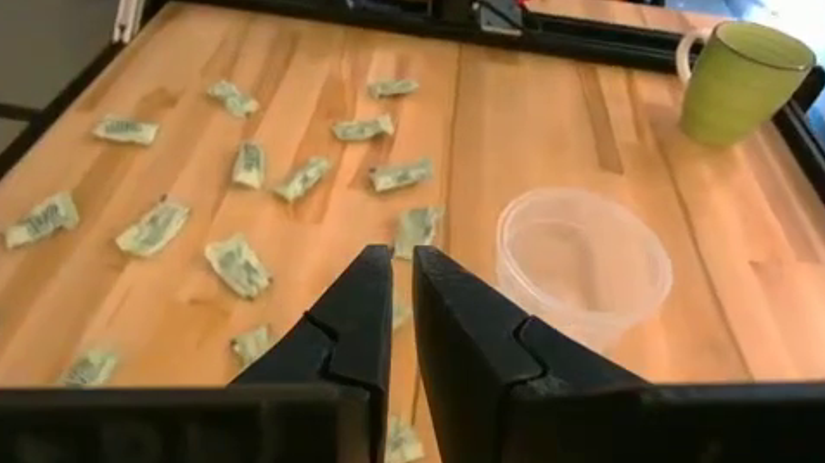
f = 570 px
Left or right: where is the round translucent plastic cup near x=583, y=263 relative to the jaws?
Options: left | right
right
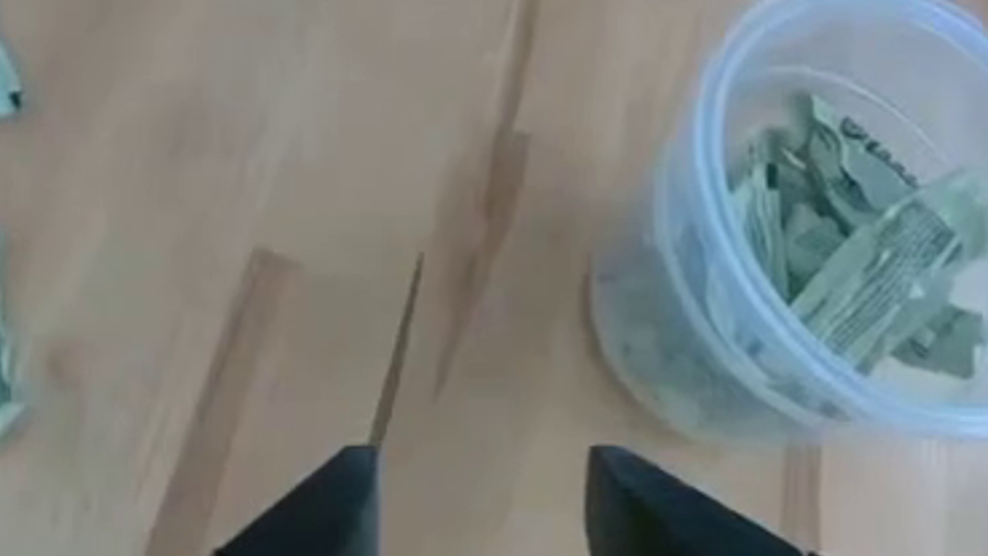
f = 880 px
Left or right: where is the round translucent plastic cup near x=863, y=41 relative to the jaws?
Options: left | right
right
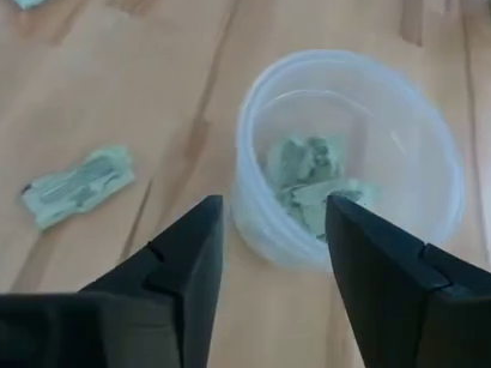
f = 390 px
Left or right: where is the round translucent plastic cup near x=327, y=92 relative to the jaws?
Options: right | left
right
